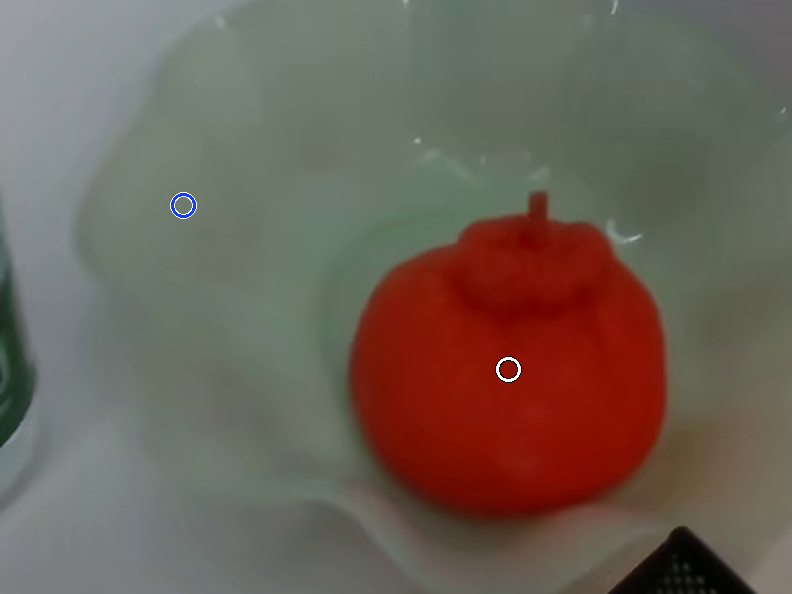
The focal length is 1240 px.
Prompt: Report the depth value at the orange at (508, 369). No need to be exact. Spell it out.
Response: Three hundred eleven millimetres.

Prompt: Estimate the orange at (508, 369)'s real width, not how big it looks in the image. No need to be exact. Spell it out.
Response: Eighty-eight millimetres.

